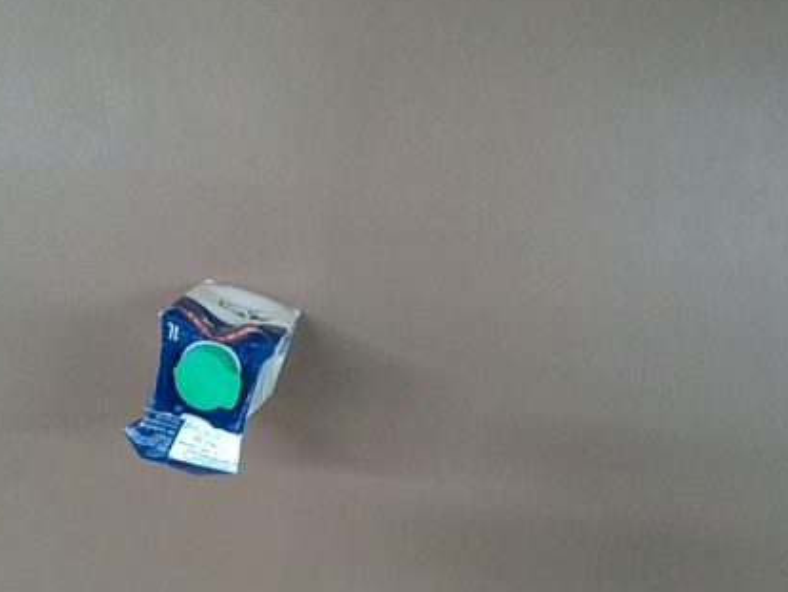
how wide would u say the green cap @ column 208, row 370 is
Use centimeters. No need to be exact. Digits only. 3
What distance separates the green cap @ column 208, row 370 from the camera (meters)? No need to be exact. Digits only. 0.36
